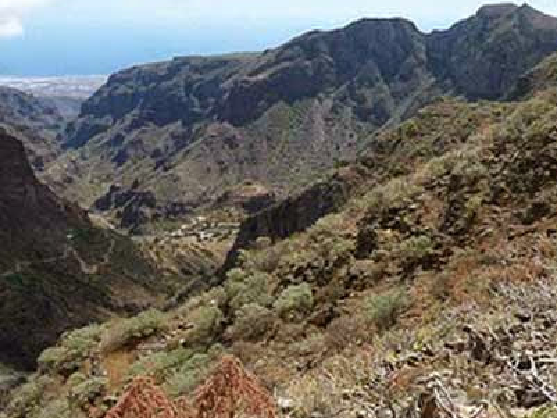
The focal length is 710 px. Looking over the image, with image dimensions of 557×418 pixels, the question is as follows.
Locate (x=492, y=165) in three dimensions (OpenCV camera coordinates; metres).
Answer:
(4.41, -0.89, 14.94)

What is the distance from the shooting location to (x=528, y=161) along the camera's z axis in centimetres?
1396

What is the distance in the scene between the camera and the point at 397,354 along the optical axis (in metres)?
6.77

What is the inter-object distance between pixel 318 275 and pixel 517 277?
6632mm

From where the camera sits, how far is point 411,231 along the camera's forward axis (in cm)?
1411

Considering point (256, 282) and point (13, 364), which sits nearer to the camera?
point (256, 282)

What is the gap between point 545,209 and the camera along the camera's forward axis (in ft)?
39.3

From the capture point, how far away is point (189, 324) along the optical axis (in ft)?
53.7

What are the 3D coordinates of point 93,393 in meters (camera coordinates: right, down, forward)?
(-3.45, 3.45, 13.09)

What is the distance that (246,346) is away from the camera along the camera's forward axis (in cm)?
1243

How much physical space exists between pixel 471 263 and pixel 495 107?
807 inches

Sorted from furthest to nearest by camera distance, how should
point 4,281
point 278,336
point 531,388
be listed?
point 4,281
point 278,336
point 531,388

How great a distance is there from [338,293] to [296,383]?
18.5ft

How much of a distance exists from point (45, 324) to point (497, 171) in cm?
5590

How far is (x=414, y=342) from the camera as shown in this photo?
6.95m

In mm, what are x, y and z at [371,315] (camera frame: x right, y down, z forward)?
(1313, 1515, 10145)

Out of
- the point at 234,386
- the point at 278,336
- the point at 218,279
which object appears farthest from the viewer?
the point at 218,279

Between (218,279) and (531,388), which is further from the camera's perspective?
(218,279)

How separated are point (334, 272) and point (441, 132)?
1609 cm

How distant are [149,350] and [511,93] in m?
59.5

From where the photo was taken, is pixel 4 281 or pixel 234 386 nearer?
pixel 234 386

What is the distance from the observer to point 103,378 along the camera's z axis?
1383 cm

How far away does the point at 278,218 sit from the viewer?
41.2 metres
